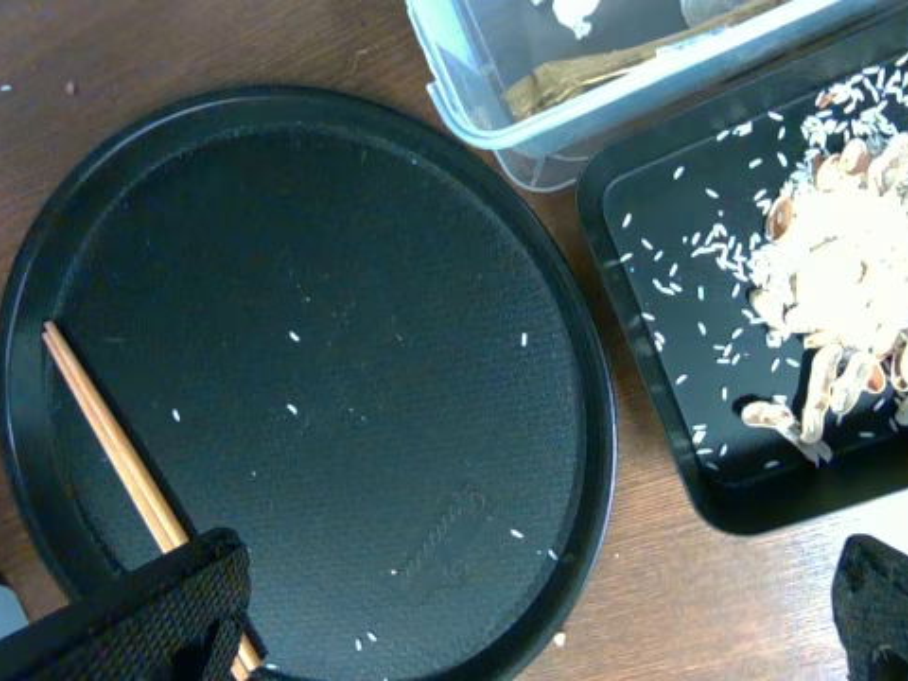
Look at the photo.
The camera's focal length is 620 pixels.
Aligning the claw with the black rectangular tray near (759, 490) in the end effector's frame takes 10.9 cm to the right and 12.4 cm down.
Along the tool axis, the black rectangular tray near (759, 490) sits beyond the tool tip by 17.4 cm.
